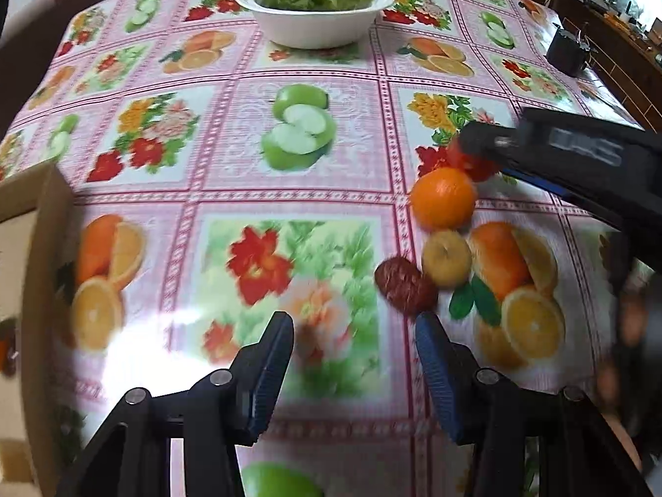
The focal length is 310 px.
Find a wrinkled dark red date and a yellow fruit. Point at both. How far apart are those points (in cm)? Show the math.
Wrinkled dark red date: at (403, 285), depth ~ 13.6 cm
Yellow fruit: at (446, 258), depth ~ 14.0 cm
Difference across the image ~ 2.5 cm
Depth difference = 14.0 - 13.6 = 0.4 cm
Distance = sqrt(difference across the image**2 + depth difference**2) = sqrt(2.5**2 + 0.4**2) = 2.5 cm
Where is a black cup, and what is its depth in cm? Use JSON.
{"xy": [568, 49], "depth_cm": 27.6}
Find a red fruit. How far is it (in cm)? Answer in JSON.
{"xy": [479, 168], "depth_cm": 15.7}
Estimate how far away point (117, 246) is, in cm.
14.2
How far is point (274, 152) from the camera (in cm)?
18.2
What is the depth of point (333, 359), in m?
0.129
